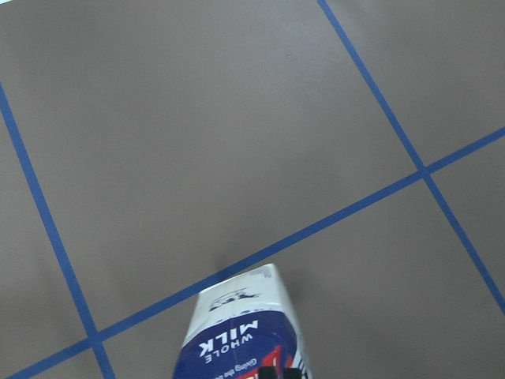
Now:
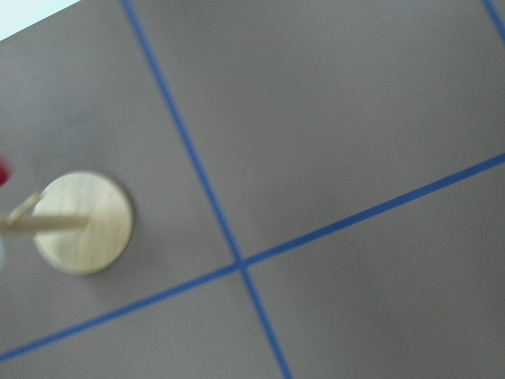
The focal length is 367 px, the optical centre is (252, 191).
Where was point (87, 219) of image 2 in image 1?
out of view
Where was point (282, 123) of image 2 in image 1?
[179, 156]
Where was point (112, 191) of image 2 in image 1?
out of view
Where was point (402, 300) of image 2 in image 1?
[311, 350]
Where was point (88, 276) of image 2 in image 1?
out of view
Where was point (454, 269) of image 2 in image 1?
[362, 311]
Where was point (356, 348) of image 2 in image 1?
out of view
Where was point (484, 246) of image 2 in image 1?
[390, 284]
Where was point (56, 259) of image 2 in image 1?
out of view
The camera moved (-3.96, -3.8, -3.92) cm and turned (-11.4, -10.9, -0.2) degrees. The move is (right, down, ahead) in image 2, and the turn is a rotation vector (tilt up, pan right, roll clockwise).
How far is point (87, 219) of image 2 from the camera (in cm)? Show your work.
Same point in image 1: out of view, so can't triangulate
Depth ~ 44.3 cm
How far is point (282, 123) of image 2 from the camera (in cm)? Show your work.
Same point in image 1: (179, 156)
Lens distortion: small
With the camera's turn undone = (179, 156) rotated by (11.4, 10.9, 0.2) degrees = (249, 81)
Shift in y = 81 - 123 = -42 px
Pixels from centre = 81 - 191 = -110 px
Depth = (focal length * move down - pixels from centre * move ahead) / shift = (367 * (-3.8) - (-110) * (-3.92)) / (-42) = (-1394.6 - 431.2) / (-42) = -1825.8 / (-42) = 43.5 cm
